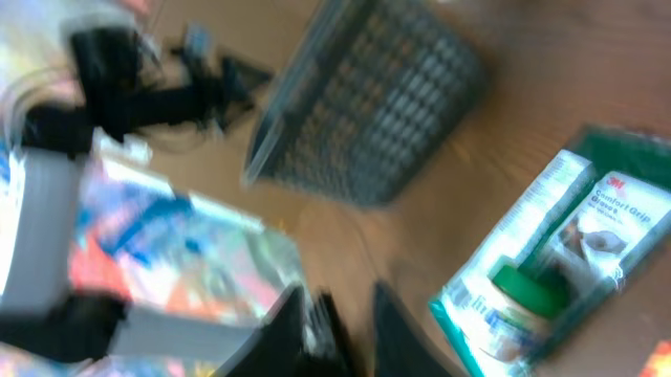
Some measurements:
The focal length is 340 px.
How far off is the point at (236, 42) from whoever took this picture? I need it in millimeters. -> It's roughly 858 millimeters from the lens.
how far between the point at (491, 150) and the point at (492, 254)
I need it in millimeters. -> 168 millimeters or so.
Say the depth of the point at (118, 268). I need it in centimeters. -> The point at (118, 268) sits about 101.7 centimeters away.
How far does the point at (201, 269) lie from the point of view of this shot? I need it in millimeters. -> About 1084 millimeters from the camera.
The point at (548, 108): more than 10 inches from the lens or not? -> Yes
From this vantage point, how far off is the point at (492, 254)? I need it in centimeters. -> I'd estimate 41.6 centimeters.
